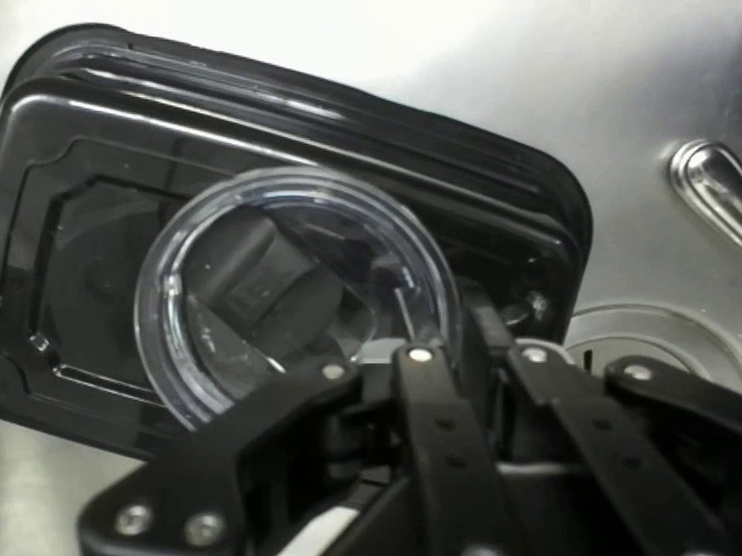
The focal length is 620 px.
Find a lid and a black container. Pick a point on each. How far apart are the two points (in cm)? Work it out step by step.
Lid: at (295, 272), depth: about 17.9 cm
Black container: at (142, 116), depth: about 17.3 cm
Gap in the image plane: about 6.1 cm
Depth gap = 17.9 - 17.3 = 0.6 cm
Total distance = sqrt(gap in the image plane^2 + depth gap^2) = sqrt(6.1^2 + 0.6^2) = 6.1 cm
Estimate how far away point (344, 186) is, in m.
0.17
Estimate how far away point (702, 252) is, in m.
0.23
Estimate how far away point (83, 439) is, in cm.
20.8
